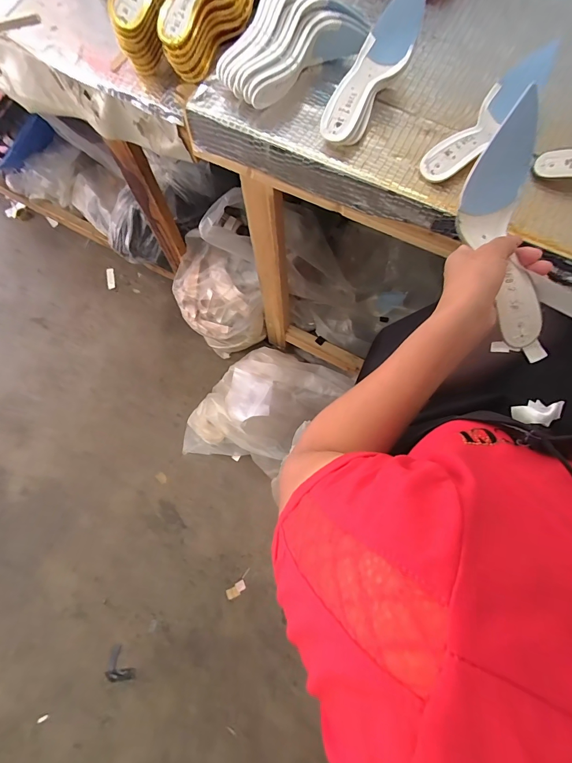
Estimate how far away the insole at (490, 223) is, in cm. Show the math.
Edges: (526, 88), (535, 363)
Actual size ≈ 28.0 cm
Apparent size = √((535 − 526)² + (363 − 88)²) = 275 px
Focal length ≈ 360 px
Distance = focal length × actual size / apparent size = 360 × 28.0 / 275 = 36.7 cm
